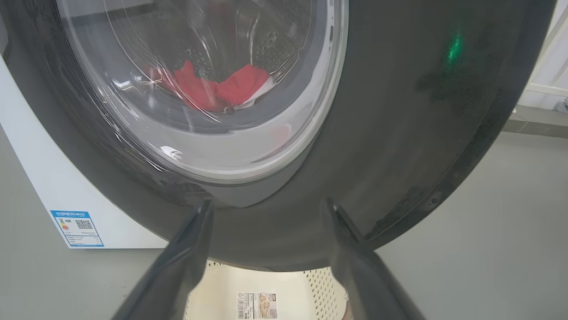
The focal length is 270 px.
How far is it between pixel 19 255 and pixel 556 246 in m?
1.348

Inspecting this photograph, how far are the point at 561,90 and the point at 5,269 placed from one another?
231.1 cm

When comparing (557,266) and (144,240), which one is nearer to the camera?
(144,240)

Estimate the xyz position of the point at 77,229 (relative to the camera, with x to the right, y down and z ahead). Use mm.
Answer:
(-399, 135, 476)

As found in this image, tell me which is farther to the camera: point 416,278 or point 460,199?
point 460,199

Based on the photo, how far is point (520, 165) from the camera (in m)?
1.089

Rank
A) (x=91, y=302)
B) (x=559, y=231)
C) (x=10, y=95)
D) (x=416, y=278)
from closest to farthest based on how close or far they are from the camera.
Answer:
(x=10, y=95) → (x=91, y=302) → (x=416, y=278) → (x=559, y=231)

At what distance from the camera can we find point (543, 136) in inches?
53.60

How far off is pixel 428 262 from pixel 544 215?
0.531m

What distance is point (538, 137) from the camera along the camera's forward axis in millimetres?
1344

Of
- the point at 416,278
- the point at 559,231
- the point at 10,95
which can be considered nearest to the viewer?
the point at 10,95

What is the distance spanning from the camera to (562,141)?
4.432ft

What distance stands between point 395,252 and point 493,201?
1.558 ft

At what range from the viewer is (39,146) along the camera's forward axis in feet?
1.192

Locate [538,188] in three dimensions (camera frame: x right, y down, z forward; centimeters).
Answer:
(92.8, 10.2, 98.1)

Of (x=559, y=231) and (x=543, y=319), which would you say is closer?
(x=543, y=319)

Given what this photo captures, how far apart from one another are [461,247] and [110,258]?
0.843m

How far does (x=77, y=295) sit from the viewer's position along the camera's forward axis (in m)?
0.453

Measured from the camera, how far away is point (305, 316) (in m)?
0.490

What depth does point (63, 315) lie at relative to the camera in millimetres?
421

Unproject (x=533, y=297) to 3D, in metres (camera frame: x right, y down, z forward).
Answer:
(0.574, 0.316, 0.606)

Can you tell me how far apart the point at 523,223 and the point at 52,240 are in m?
1.256

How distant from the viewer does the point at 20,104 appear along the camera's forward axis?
1.062 feet
